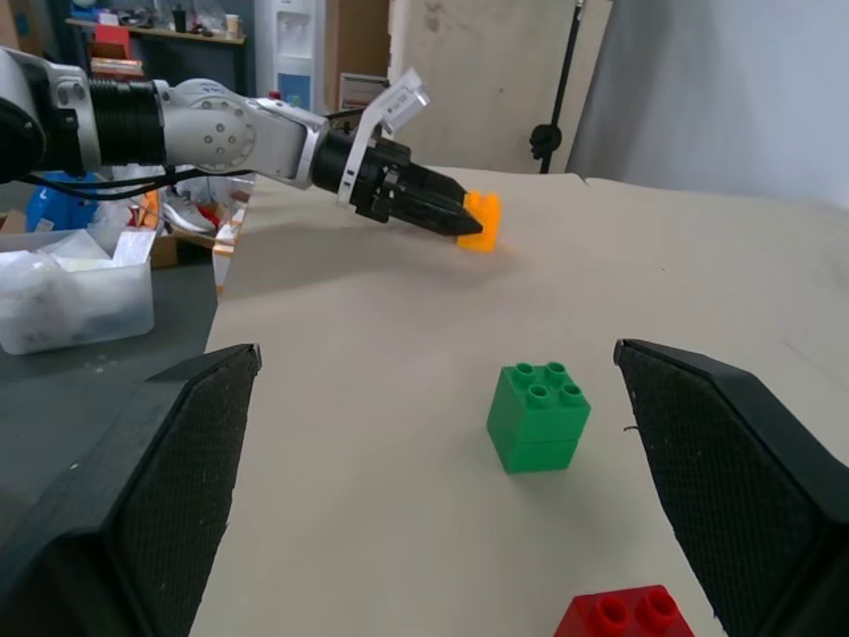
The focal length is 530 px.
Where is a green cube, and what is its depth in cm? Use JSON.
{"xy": [537, 416], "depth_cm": 22.2}
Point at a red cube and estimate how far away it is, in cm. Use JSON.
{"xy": [625, 613], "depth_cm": 13.8}
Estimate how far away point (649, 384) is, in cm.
9.4
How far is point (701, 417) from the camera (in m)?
0.077
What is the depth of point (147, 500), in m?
0.060
